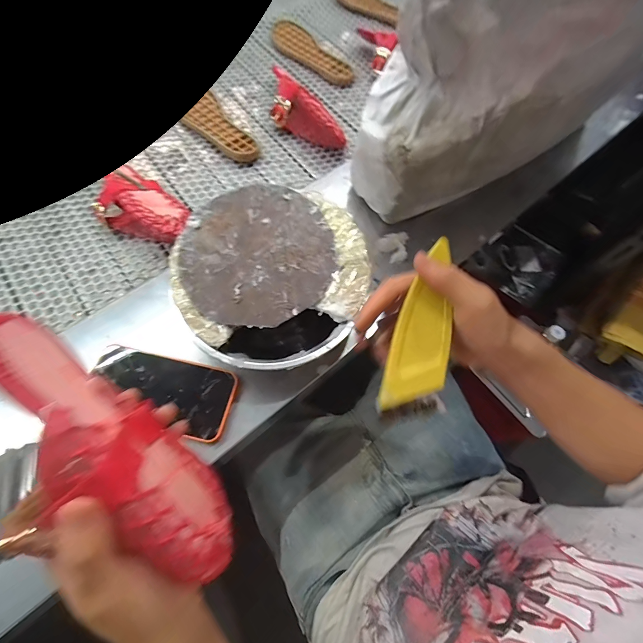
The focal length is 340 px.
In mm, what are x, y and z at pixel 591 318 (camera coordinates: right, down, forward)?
(834, -8, 1039)

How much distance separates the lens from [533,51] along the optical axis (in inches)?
11.90

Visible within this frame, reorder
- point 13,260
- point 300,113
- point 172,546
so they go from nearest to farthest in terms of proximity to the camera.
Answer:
1. point 172,546
2. point 13,260
3. point 300,113

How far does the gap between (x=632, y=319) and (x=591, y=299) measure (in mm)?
107

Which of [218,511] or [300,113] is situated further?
[300,113]

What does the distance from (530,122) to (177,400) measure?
512mm

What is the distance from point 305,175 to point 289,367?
358 millimetres

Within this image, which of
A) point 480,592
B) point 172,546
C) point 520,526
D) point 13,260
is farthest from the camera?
point 13,260

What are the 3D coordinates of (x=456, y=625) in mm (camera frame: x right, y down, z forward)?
(110, 249, 275)

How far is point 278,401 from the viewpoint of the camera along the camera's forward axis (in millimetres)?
395

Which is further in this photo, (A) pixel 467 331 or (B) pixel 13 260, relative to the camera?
(B) pixel 13 260

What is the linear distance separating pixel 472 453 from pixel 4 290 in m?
0.68

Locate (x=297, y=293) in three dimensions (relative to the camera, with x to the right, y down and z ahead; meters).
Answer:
(-0.027, -0.031, 0.373)

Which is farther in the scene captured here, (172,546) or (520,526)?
(520,526)

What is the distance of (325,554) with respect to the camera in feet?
1.40

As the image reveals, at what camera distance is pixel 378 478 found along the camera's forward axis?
0.47 meters

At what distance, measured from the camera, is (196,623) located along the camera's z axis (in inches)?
8.96

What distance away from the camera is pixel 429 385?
0.863 ft

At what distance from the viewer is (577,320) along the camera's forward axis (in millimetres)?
1070

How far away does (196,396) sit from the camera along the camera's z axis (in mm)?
376

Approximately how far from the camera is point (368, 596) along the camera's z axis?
367 millimetres

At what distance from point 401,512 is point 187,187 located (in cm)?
56.9
